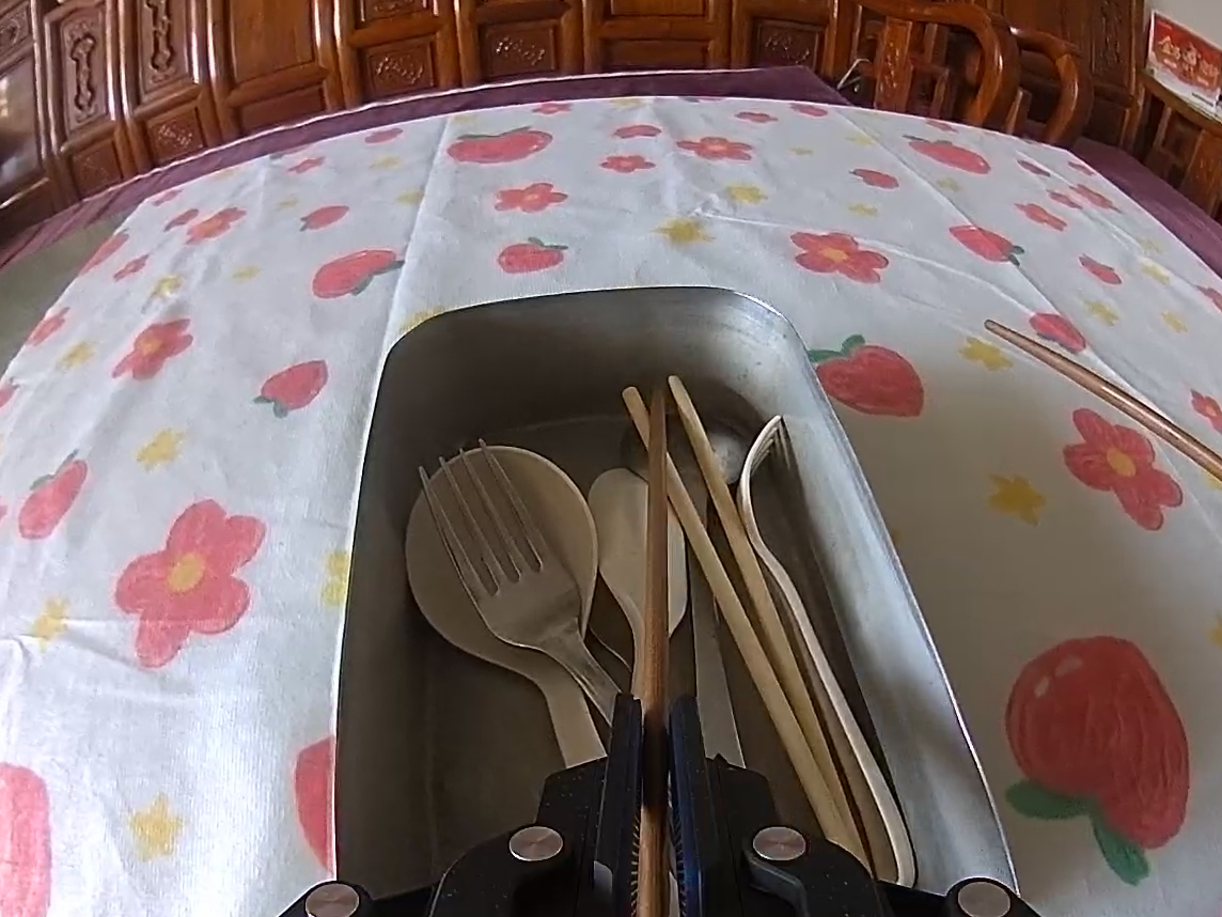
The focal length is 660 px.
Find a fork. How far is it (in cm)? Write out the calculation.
Pixel: (523, 593)
Endpoints: (480, 614), (565, 566)
Size in pixels = √((565 - 480)² + (614 - 566)²) = 98 px
Actual size ≈ 2.6 cm
Distance from the camera = focal length × actual size / size in pixels = 660 × 2.6 / 98 = 17.5 cm
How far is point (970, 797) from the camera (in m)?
0.11
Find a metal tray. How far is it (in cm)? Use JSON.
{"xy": [445, 743], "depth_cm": 16.4}
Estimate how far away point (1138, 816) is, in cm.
15.1
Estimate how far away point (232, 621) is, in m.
0.18
